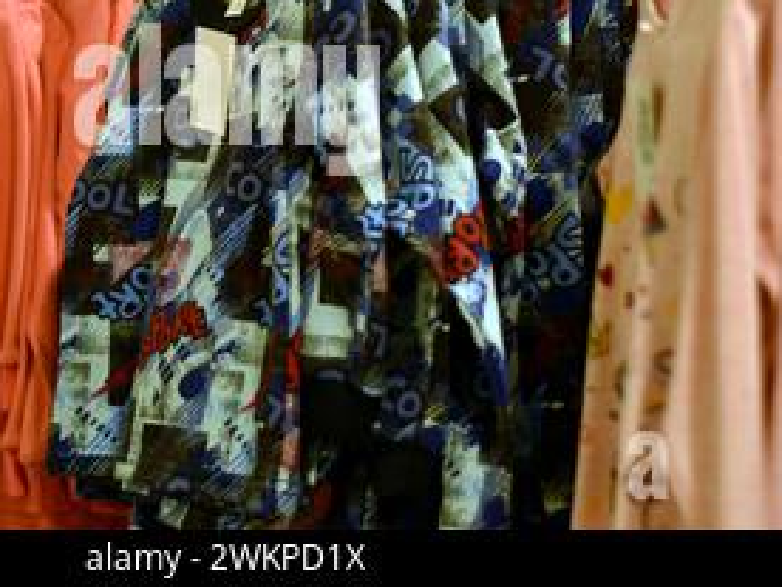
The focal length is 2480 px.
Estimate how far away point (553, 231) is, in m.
1.776
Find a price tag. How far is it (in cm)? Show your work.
Position in the image: (211, 80)
Edge pixels: (211, 134), (213, 29)
Span in pixels = √((213 - 211)² + (134 - 29)²) = 105 px
Real span ≈ 7.8 cm
Distance from the camera = focal length × real span / span in pixels = 2480 × 7.8 / 105 = 184.2 cm
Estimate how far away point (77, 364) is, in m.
1.909
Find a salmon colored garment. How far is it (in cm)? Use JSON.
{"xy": [780, 157], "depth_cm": 155.9}
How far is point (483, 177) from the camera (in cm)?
175.9
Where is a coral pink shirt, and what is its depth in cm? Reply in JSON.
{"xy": [681, 267], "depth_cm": 156.6}
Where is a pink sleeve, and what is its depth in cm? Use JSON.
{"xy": [723, 302], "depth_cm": 153.4}
